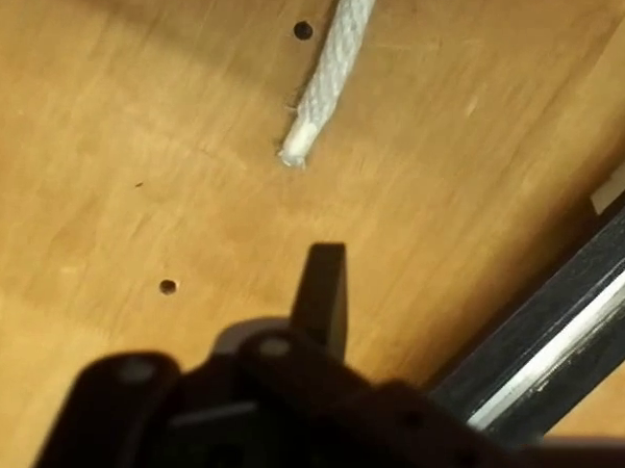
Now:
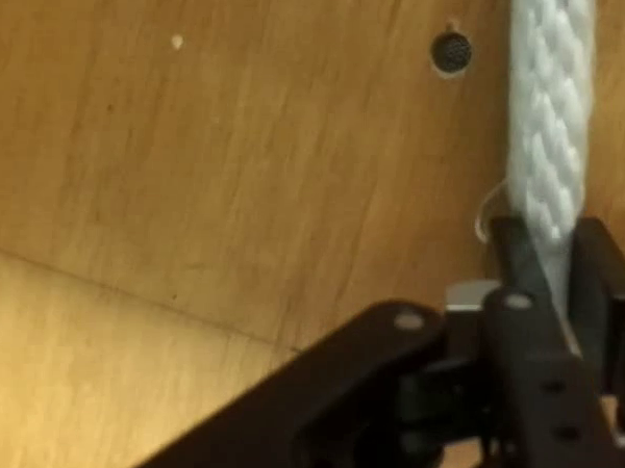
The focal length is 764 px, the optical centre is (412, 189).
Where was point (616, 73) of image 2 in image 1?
[370, 57]
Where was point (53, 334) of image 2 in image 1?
[72, 127]
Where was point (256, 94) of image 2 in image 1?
[207, 30]
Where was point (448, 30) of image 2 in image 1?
[304, 21]
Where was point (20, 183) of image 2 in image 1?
[67, 48]
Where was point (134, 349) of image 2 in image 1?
[118, 141]
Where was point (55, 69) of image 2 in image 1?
out of view
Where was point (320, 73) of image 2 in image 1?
[241, 28]
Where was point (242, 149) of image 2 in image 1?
[195, 55]
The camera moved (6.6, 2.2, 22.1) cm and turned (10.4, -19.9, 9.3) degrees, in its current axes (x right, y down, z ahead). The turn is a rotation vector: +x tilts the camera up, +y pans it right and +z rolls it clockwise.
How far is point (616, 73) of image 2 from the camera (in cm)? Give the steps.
In image 1: (370, 57)
Lens distortion: small
Corrected for the turn = (370, 57) rotated by (-10.4, 19.9, -9.3) degrees = (630, 182)
Shift in y = 182 - 73 = 109 px
Pixels from centre = 182 - 189 = -7 px
Depth = (focal length · move down - pixels from centre · move ahead) / shift = (764 · 2.2 - (-7) · 22.1) / 109 = (1680.8 - (-154.7)) / 109 = 1835.5 / 109 = 16.8 cm
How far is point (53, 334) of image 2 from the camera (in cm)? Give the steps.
In image 1: (72, 127)
Lens distortion: small
Corrected for the turn = (72, 127) rotated by (-10.4, 19.9, -9.3) degrees = (362, 297)
Shift in x = 362 - 53 = 309 px
Pixels from centre = 362 - 412 = -50 px
Depth = (focal length · move right - pixels from centre · move ahead) / shift = (764 · 6.6 - (-50) · 22.1) / 309 = (5042.4 - (-1105)) / 309 = 6147.4 / 309 = 19.9 cm
